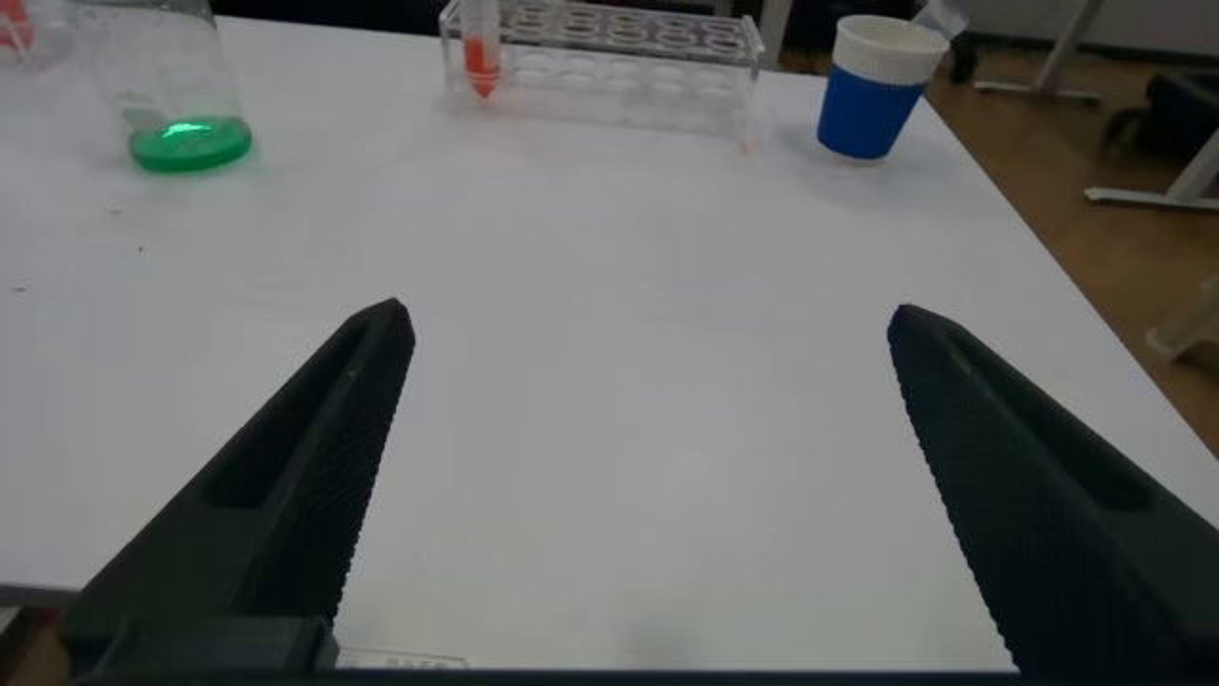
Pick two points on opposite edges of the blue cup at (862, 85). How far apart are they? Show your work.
Actual size ≈ 6.5 cm
Endpoints: (829, 79), (919, 97)
Size in the image = √((919 - 829)² + (97 - 79)²) = 92 px
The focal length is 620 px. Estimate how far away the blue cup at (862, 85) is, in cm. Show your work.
Distance = focal length × actual size / size in the image = 620 × 6.5 / 92 = 43.8 cm
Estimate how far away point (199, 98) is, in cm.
38.5
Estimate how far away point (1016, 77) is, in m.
2.816
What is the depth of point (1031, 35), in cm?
308.2
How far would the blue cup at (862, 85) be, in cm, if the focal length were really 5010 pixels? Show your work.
Distance = focal length × actual size / size in the image = 5010 × 6.5 / 92 = 354.0 cm
